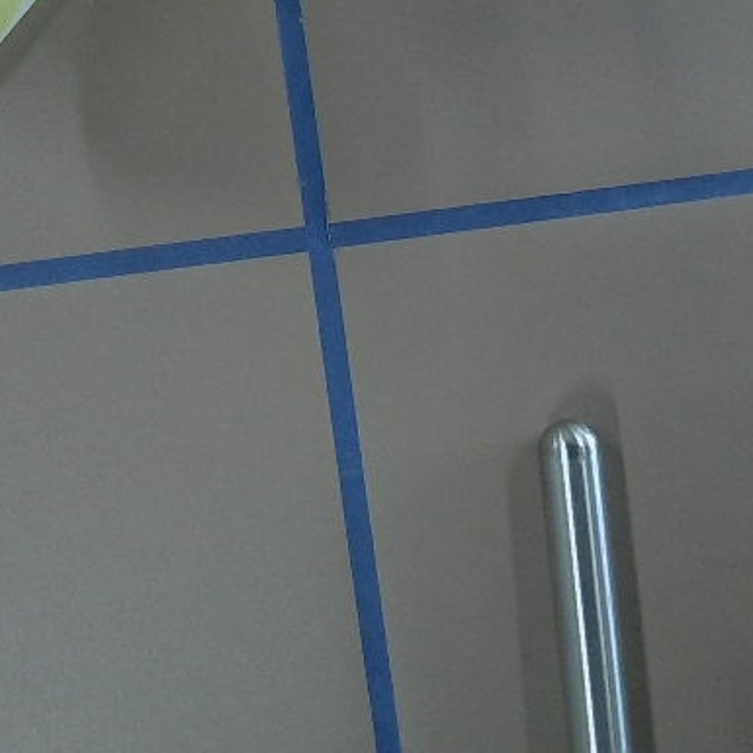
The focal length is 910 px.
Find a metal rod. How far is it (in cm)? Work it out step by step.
Pixel: (587, 605)
Endpoints: (556, 591), (614, 585)
Apparent size = √((614 − 556)² + (591 − 585)²) = 58 px
Physical size ≈ 2.3 cm
Depth = focal length × physical size ÷ apparent size = 910 × 2.3 ÷ 58 = 36.1 cm
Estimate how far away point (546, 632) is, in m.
0.363
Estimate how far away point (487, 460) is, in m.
0.360
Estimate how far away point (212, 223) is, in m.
0.349
